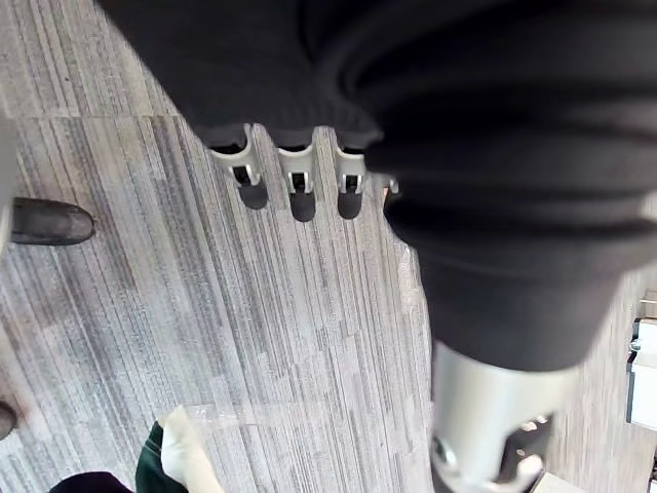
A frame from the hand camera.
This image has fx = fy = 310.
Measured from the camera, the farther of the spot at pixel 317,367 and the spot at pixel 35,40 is the spot at pixel 317,367.
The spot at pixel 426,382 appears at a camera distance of 109.9 centimeters.
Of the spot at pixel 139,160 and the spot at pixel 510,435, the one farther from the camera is the spot at pixel 139,160.
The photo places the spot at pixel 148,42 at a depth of 6.9 centimeters.
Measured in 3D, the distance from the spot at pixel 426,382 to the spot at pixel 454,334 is 114.6 centimeters.
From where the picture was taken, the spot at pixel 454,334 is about 7.7 centimeters away.
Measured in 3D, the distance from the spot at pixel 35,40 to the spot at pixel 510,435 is 71.7 centimeters.
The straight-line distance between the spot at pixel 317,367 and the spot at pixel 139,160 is 60.2 centimeters.
